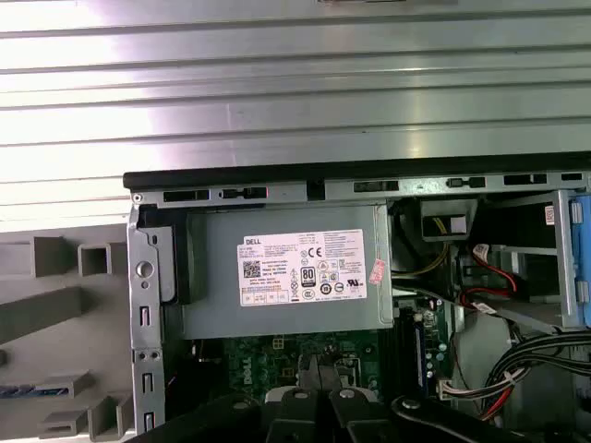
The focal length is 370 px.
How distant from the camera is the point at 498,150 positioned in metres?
0.385

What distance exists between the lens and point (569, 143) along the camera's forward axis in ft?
1.263

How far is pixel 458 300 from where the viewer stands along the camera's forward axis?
1.151 ft

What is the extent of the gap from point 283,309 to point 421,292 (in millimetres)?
194

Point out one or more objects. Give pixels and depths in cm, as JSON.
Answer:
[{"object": "thin bluish strip", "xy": [18, 390], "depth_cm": 34.9}]

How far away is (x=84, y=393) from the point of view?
1.198 feet

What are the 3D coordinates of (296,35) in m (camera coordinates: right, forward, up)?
(0.003, 0.385, 0.202)

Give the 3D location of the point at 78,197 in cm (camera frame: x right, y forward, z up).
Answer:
(-22.3, 37.6, 3.0)

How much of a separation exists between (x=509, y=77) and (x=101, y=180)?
44.4 cm

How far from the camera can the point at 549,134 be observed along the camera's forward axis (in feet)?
1.264

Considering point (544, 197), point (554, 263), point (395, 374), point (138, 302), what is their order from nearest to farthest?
point (138, 302), point (544, 197), point (554, 263), point (395, 374)

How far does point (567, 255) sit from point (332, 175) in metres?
0.155

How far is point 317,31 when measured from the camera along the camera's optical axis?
0.385m

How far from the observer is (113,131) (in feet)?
1.242

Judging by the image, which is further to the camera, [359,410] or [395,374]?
[395,374]

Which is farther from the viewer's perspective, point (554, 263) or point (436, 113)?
point (436, 113)

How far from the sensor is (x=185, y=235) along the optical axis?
213mm

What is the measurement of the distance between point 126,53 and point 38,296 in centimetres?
25.6
